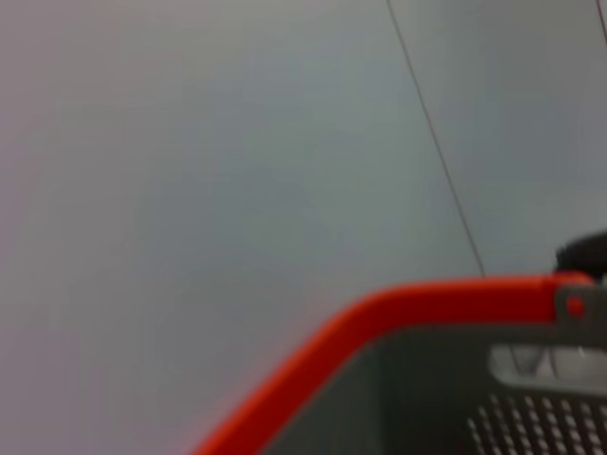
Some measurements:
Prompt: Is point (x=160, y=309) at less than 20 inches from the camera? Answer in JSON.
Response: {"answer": true}

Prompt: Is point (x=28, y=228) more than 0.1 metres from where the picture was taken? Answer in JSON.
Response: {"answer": true}

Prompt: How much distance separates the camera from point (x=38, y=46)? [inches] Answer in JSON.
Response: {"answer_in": 9.6}

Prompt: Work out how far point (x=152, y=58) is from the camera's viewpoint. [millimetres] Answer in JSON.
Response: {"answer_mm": 280}

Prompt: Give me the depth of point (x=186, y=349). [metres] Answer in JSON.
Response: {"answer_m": 0.285}

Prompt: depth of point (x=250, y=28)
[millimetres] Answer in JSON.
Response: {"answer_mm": 325}

